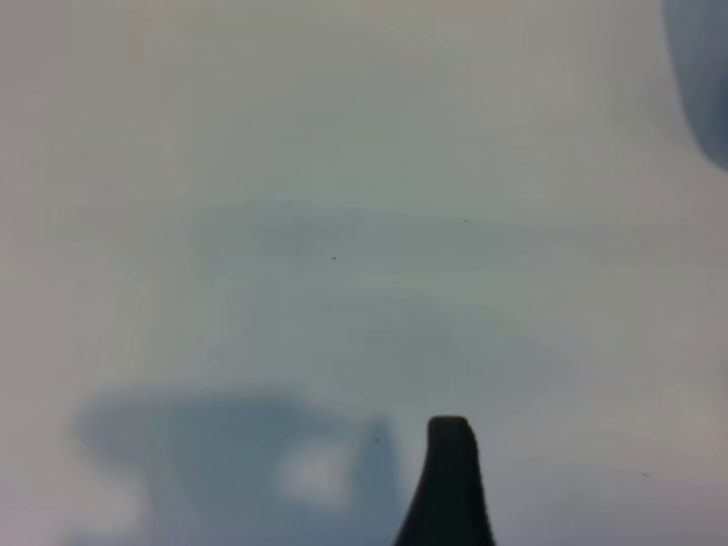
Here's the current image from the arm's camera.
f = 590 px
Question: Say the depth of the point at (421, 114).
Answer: 34.7 cm

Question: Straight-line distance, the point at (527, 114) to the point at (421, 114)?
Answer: 6.3 cm

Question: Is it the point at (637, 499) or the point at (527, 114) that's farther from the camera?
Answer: the point at (527, 114)

